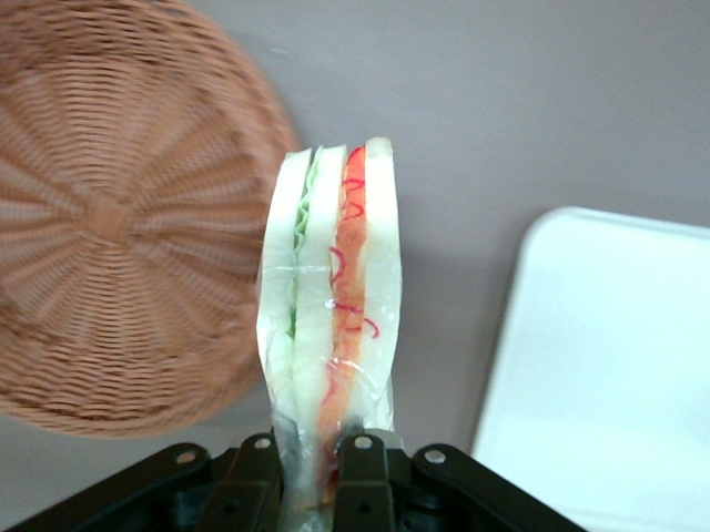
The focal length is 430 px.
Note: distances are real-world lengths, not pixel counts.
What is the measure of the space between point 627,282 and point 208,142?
0.317 metres

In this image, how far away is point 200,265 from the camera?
0.309 metres

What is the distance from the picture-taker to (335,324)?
133 mm

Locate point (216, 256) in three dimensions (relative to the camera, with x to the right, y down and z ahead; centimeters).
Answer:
(-10.1, -1.1, 30.7)

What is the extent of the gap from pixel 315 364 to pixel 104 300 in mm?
259

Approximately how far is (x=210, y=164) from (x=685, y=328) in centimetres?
36.9

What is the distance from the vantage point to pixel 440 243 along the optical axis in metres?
0.316

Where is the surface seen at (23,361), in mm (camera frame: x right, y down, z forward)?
(-242, 65, 310)

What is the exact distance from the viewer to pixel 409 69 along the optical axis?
0.956 feet

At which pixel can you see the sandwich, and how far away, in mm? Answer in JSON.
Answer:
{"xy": [331, 299], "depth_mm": 136}

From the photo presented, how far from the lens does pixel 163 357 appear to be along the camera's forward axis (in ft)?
1.069

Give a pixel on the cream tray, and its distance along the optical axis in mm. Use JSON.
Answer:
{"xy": [609, 367], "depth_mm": 333}

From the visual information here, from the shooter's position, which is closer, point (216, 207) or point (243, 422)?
point (216, 207)

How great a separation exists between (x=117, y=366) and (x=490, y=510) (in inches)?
12.57

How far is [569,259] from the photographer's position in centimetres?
31.5

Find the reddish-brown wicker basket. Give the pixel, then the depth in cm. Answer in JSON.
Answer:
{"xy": [107, 221], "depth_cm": 30.4}

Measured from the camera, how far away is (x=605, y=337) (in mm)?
328

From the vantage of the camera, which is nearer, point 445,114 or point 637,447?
point 445,114

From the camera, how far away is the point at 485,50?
0.945ft

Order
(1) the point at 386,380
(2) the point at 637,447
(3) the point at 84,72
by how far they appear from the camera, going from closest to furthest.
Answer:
(1) the point at 386,380 → (3) the point at 84,72 → (2) the point at 637,447
